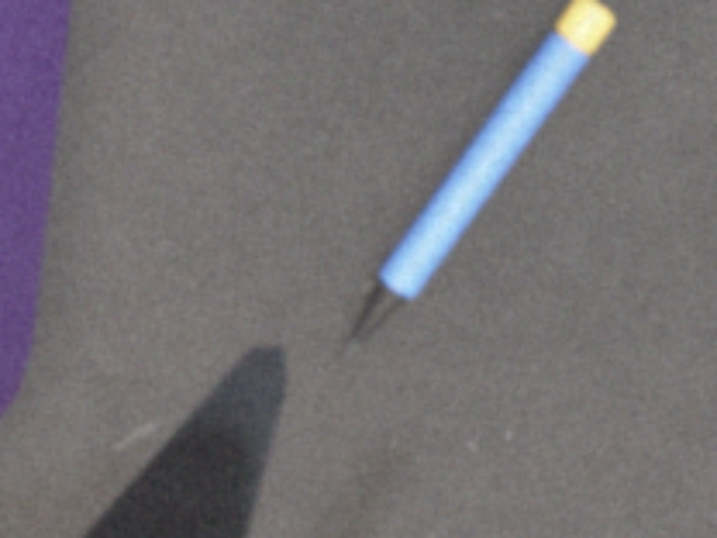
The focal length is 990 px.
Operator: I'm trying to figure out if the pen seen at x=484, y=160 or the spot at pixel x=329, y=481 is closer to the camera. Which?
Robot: pen seen at x=484, y=160
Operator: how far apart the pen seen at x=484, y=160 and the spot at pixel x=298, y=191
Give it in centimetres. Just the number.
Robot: 4.3
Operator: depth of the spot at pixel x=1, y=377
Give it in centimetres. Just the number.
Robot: 22.7
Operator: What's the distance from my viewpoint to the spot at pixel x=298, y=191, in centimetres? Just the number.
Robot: 22.4
